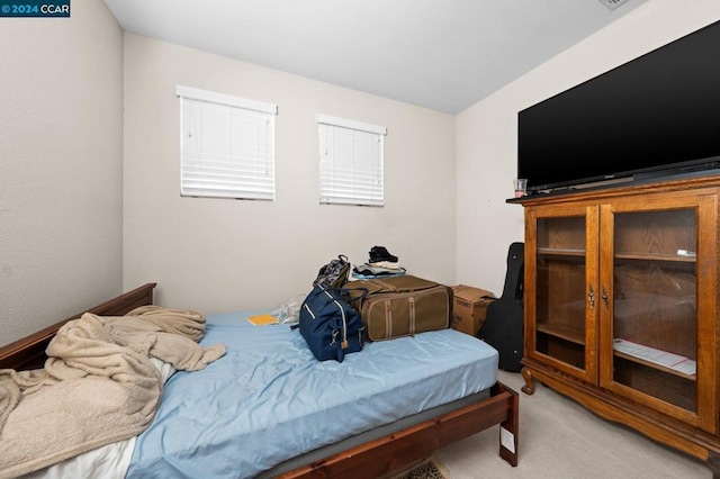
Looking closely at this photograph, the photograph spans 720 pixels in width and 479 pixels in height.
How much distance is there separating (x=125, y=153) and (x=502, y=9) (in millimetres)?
2718

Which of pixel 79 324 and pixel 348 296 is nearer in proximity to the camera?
pixel 79 324

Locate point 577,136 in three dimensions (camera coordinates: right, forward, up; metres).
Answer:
(1.48, 1.72, 0.70)

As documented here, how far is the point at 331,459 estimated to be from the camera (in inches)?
34.7

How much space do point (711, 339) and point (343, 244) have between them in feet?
7.20

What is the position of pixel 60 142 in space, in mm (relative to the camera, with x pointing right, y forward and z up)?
(-1418, 1192, 460)

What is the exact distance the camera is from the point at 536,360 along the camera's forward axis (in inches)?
67.9

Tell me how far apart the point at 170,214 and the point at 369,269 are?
1.59 meters

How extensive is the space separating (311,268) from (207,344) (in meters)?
1.09

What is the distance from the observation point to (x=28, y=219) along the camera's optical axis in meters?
1.01

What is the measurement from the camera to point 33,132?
104cm

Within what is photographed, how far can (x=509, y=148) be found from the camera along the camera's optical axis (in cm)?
240

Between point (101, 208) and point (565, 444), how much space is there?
9.73 ft

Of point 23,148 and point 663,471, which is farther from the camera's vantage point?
point 663,471

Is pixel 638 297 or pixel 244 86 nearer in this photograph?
pixel 638 297

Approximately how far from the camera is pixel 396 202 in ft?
8.94

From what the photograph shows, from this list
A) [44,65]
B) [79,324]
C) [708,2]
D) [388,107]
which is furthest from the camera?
[388,107]

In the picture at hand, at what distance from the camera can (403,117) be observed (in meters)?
2.73

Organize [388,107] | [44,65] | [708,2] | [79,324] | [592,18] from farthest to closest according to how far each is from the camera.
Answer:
1. [388,107]
2. [592,18]
3. [708,2]
4. [44,65]
5. [79,324]

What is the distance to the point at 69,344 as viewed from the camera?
854 millimetres

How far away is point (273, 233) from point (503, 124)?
242 centimetres

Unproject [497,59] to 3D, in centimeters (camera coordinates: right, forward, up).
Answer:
(113, 206, 148)

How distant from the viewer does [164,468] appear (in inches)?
27.5
